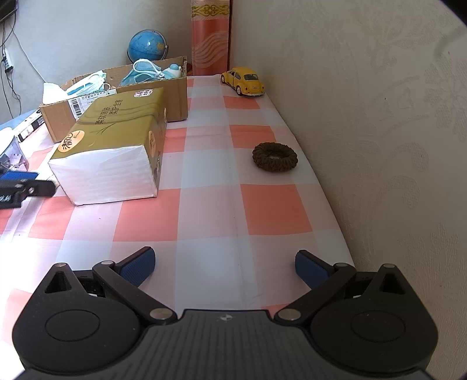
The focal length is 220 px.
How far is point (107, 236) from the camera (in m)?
0.161
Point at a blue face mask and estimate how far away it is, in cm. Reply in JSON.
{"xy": [145, 70], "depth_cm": 23.4}
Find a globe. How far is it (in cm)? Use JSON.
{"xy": [148, 44], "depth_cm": 79.7}
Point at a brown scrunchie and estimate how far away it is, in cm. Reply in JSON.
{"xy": [270, 156], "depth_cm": 22.4}
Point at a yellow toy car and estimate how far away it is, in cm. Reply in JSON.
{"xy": [242, 79], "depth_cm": 34.2}
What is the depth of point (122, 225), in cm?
16.9
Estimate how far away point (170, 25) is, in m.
0.880
